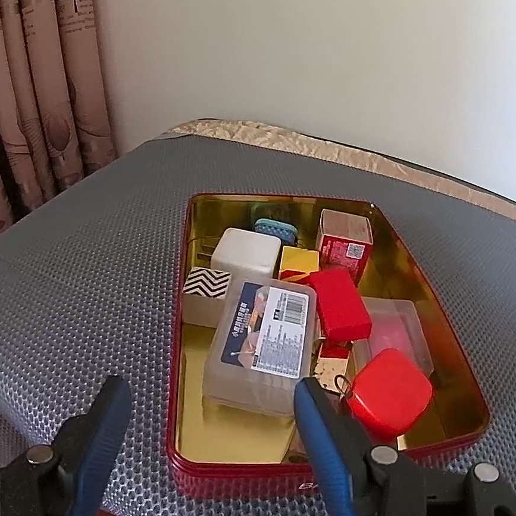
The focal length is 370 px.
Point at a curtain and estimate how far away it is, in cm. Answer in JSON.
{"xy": [10, 52], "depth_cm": 53.1}
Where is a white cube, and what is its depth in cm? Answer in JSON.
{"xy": [246, 251], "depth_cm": 28.7}
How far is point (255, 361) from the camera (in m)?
0.20
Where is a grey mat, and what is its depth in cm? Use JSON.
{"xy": [52, 302], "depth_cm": 29.0}
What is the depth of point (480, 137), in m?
0.46
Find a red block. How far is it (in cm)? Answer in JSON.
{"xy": [340, 303], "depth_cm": 24.1}
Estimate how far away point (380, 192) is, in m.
0.44
